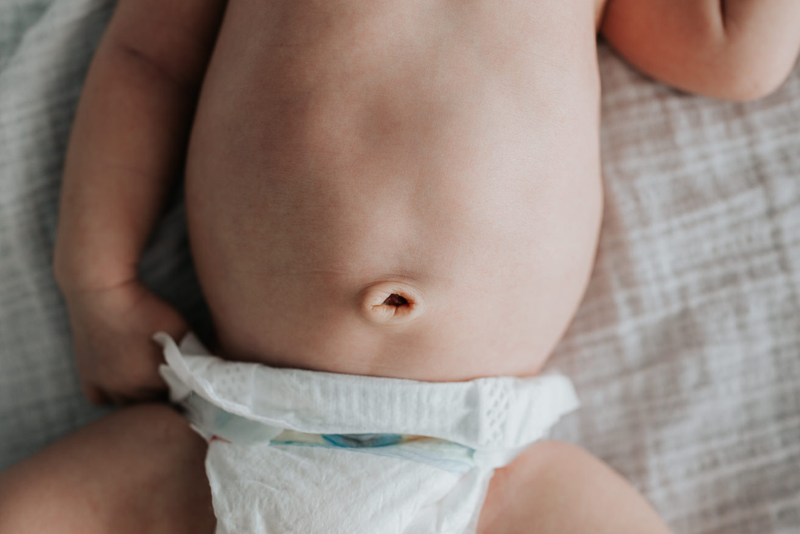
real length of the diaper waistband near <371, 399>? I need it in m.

0.12 metres.

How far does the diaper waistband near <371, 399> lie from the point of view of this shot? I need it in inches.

11 inches.

